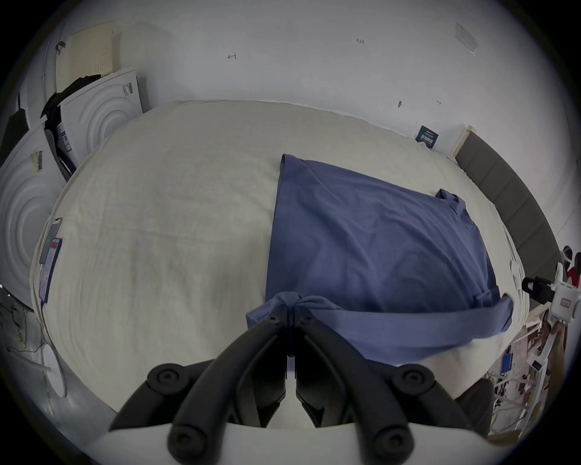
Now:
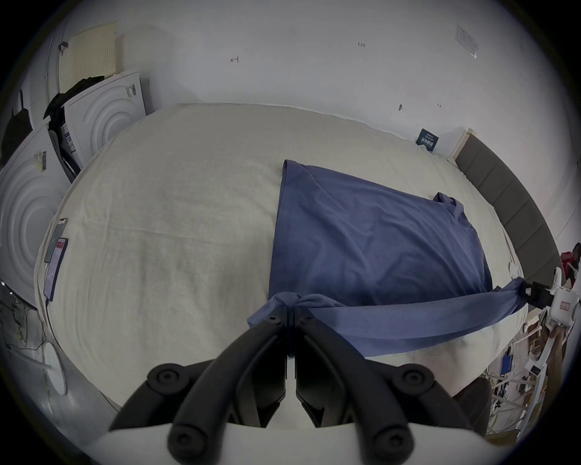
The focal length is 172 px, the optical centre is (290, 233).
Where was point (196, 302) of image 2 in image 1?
[189, 305]
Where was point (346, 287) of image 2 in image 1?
[348, 287]
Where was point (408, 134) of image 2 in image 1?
[407, 131]
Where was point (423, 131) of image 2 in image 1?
[423, 128]
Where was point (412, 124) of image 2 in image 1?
[412, 121]
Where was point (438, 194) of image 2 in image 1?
[441, 191]
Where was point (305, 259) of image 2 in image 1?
[304, 258]
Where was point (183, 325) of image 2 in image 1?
[175, 329]
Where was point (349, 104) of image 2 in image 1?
[347, 101]
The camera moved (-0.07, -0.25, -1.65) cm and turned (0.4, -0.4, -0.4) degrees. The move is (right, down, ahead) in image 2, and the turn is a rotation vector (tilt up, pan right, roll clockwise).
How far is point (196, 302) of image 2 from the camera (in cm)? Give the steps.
Same point in image 1: (189, 305)
Lens distortion: too large to triangulate
Depth: about 18.8 cm
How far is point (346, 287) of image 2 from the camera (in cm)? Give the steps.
Same point in image 1: (348, 287)
Lens distortion: small
Without the rotation = (348, 287) rotated by (-0.4, 0.4, 0.4) degrees = (349, 289)
Parallax in x = 349 - 346 = 3 px, too small to triangulate
Depth: about 22.6 cm
